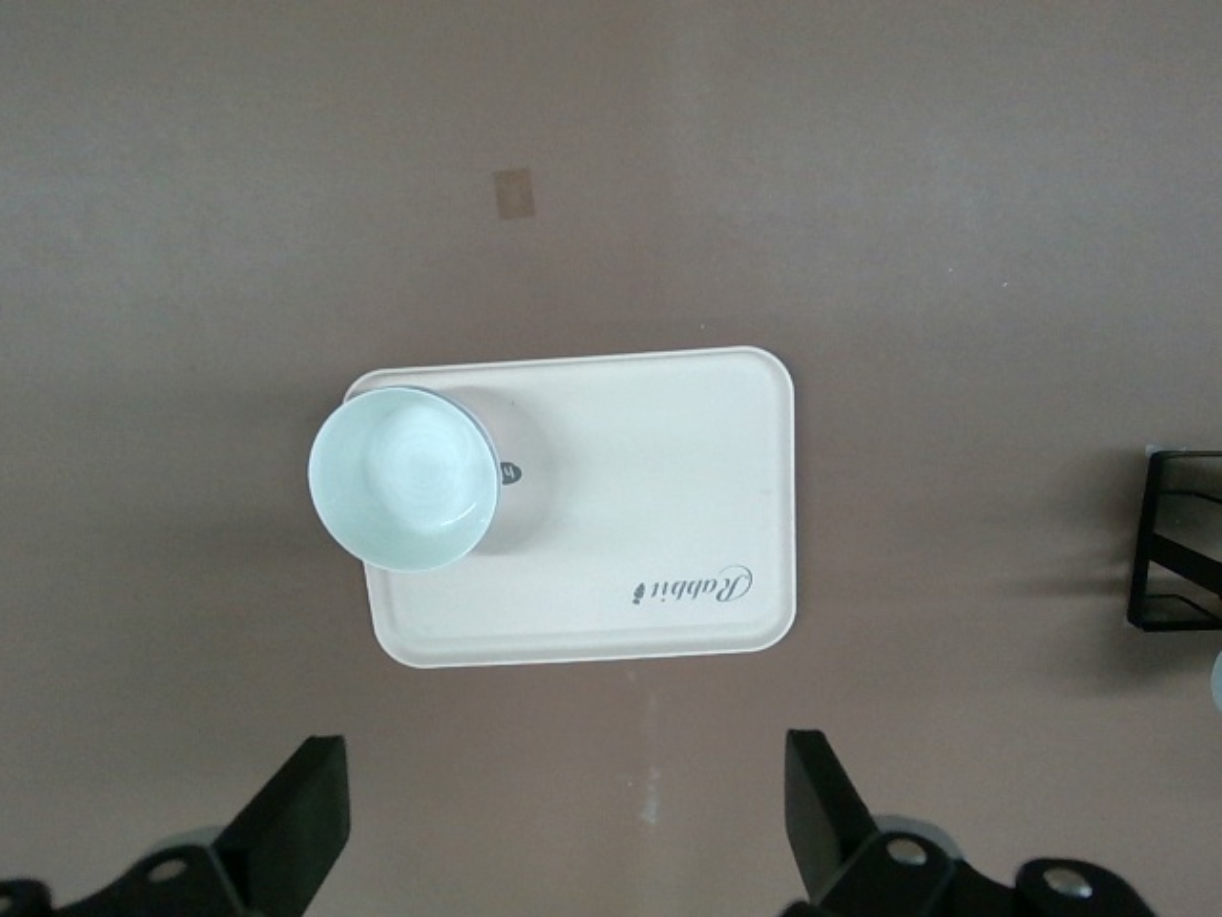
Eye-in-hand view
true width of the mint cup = 11.7 centimeters
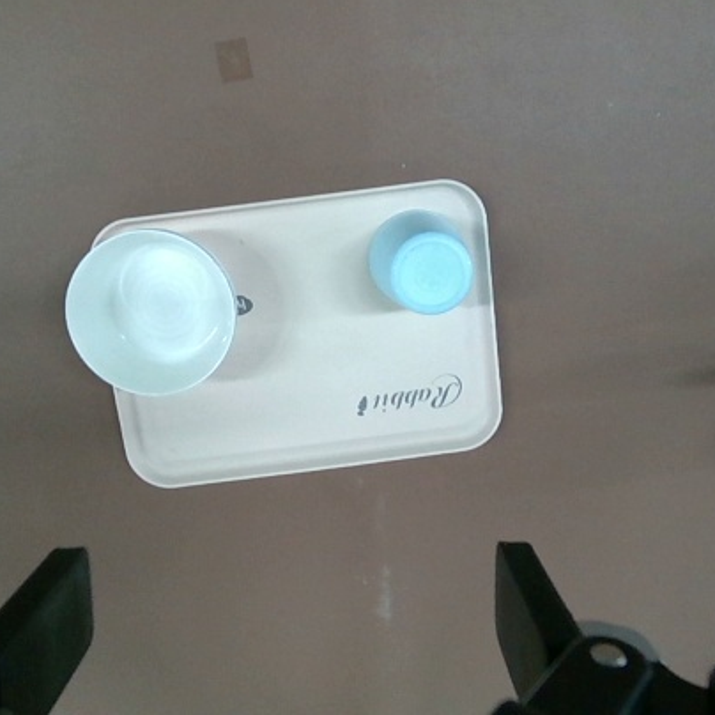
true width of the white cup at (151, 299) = 11.9 centimeters
